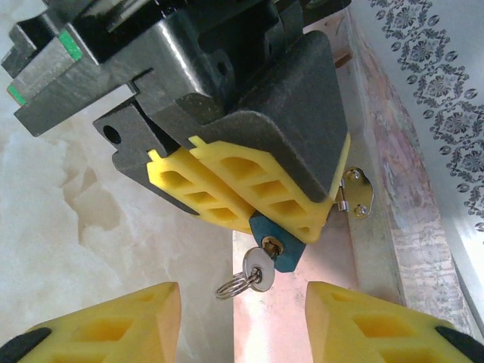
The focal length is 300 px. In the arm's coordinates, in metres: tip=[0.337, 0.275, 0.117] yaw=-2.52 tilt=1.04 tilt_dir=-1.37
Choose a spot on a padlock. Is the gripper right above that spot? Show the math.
Padlock: pixel (278, 252)
Where the gripper would land: (244, 297)
Error right in the image ≈ 0.012 m
Error up in the image ≈ 0.016 m
Image right, in the arm's axes = (cos(yaw), sin(yaw)) = (cos(-2.52), sin(-2.52)) = (-0.813, -0.582)
Image up, in the arm's axes = (-sin(yaw), cos(yaw)) = (0.582, -0.813)
Move = error right × image right + error up × image up = 0.012 × (-0.813, -0.582) + 0.016 × (0.582, -0.813) = (0.000, -0.020) m
Target = tip + move = (0.337, 0.275) + (0.000, -0.020) = (0.337, 0.255) m
Distance to move = √(0.000² + (-0.020)²) = 0.02000 m
Lined up (within 0.02 m)? 0.02000 ≥ 0.02, so no
